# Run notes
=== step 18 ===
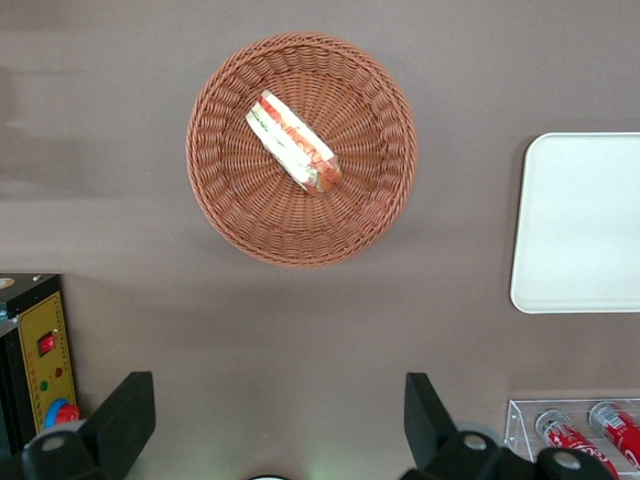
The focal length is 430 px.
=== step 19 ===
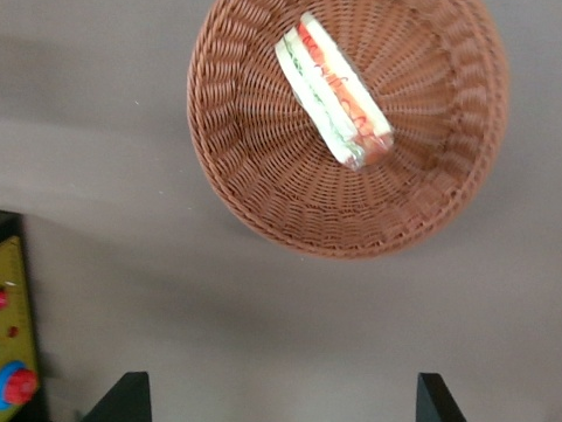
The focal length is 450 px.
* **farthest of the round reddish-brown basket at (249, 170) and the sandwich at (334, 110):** the round reddish-brown basket
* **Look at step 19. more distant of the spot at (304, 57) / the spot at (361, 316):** the spot at (361, 316)
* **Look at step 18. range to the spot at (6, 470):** 0.101 m
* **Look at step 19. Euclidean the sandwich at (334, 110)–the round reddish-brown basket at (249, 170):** 0.146 m
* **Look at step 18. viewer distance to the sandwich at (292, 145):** 0.496 m
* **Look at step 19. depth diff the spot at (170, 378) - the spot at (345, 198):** 0.129 m
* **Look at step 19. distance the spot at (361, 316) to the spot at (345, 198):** 0.157 m
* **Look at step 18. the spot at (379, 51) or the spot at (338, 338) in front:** the spot at (379, 51)
